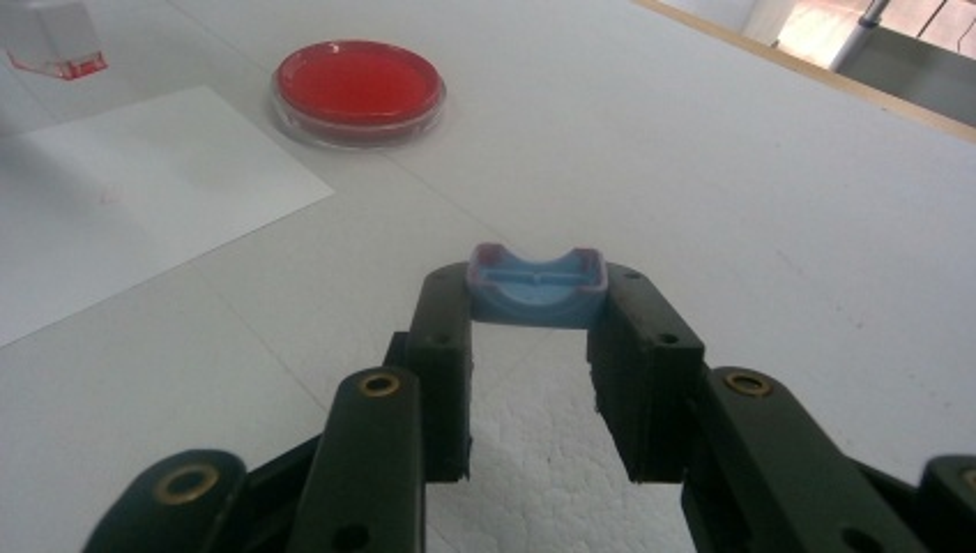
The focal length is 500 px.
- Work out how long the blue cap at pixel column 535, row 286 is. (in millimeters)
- 23 mm
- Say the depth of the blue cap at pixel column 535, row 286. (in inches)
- 3.2 in
